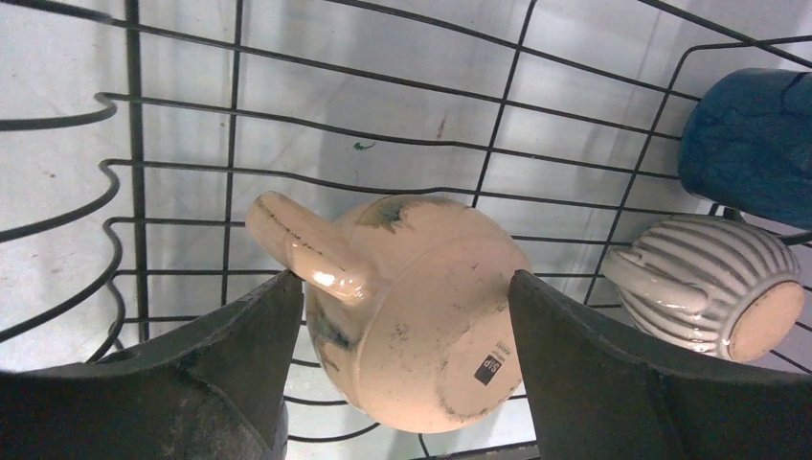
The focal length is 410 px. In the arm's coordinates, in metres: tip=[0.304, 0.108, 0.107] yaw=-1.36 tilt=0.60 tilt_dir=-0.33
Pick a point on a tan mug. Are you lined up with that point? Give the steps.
Tan mug: at (407, 267)
Going straight down, the gripper lands at: (404, 276)
Offset right in the image ≈ 0.000 m
Offset up in the image ≈ 0.005 m
Image right, in the arm's axes = (cos(yaw), sin(yaw)) = (cos(-1.36), sin(-1.36)) = (0.209, -0.978)
Image up, in the arm's axes = (-sin(yaw), cos(yaw)) = (0.978, 0.209)
Move = offset right × image right + offset up × image up = 0.000 × (0.209, -0.978) + 0.005 × (0.978, 0.209) = (0.005, 0.001) m
New position = tip + move = (0.304, 0.108) + (0.005, 0.001) = (0.309, 0.109) m
Length of the move = √(0.005² + 0.001²) = 0.005 m
Lined up (within 0.02 m)? 0.005 < 0.02, so yes
